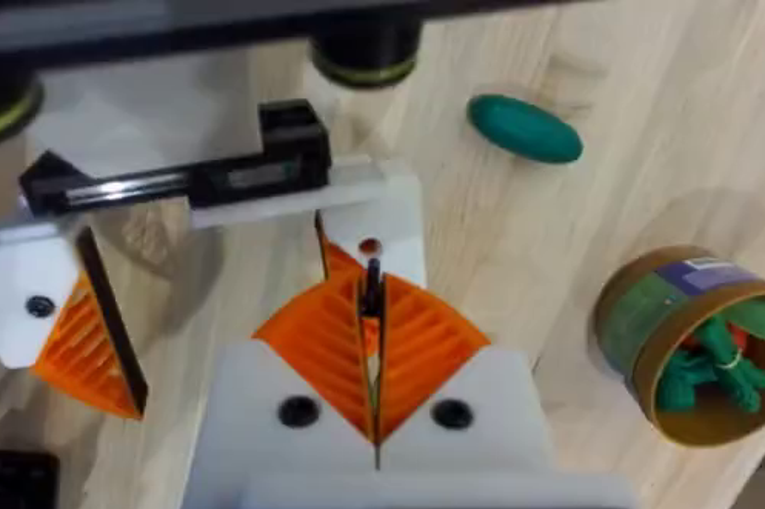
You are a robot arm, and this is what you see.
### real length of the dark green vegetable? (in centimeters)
8.9 cm

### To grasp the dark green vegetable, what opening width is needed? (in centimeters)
3.4 cm

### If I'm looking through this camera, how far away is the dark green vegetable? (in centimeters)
38.1 cm

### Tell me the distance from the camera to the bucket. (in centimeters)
44.4 cm

